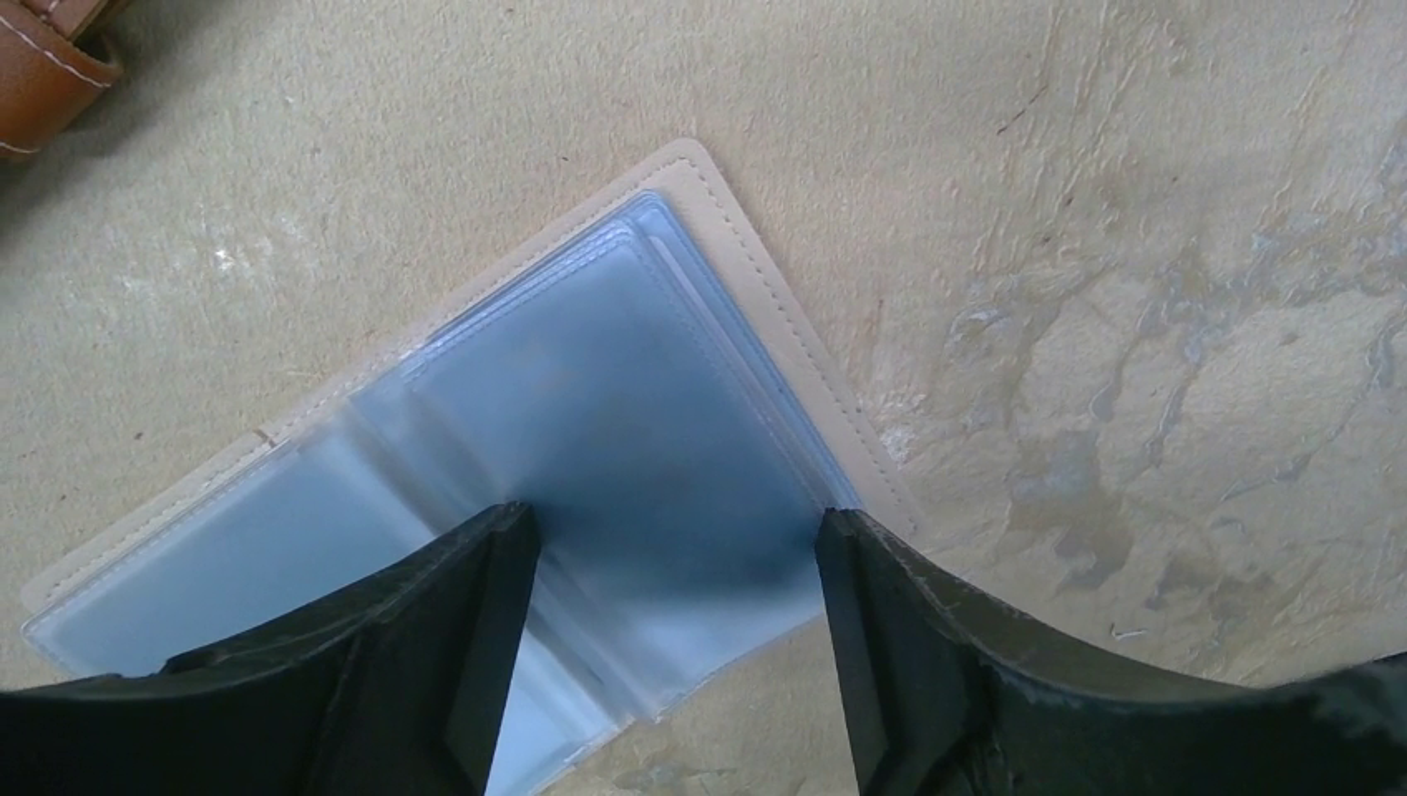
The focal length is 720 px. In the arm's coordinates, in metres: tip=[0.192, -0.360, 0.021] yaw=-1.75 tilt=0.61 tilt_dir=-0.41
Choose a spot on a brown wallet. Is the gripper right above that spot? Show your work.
Brown wallet: pixel (60, 67)
Spot straight below the gripper: (672, 508)
Offset right in the image ~ -0.092 m
Offset up in the image ~ 0.082 m
Image right, in the arm's axes = (cos(yaw), sin(yaw)) = (cos(-1.75), sin(-1.75)) = (-0.178, -0.984)
Image up, in the arm's axes = (-sin(yaw), cos(yaw)) = (0.984, -0.178)
Move = offset right * image right + offset up * image up = -0.092 * (-0.178, -0.984) + 0.082 * (0.984, -0.178) = (0.097, 0.076) m
Goal = tip + move = (0.192, -0.360) + (0.097, 0.076) = (0.289, -0.284) m
Length of the move = sqrt(0.097**2 + 0.076**2) = 0.123 m
Lined up (within 0.02 m)? 0.123 >= 0.02, so no
